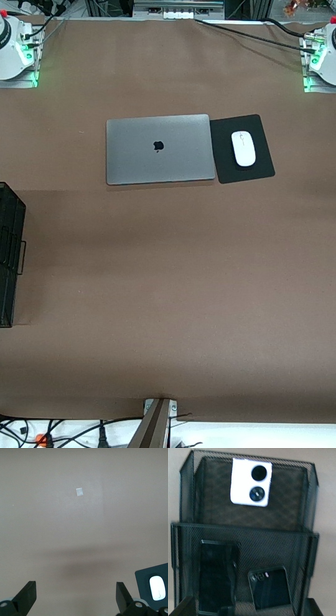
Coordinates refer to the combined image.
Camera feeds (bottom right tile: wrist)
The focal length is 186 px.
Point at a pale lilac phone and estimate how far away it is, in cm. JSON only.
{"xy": [252, 482], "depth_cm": 36.5}
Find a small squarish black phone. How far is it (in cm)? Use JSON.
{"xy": [270, 588], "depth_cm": 35.0}
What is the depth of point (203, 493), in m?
0.442
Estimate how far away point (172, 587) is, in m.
0.491
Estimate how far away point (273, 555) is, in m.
0.481
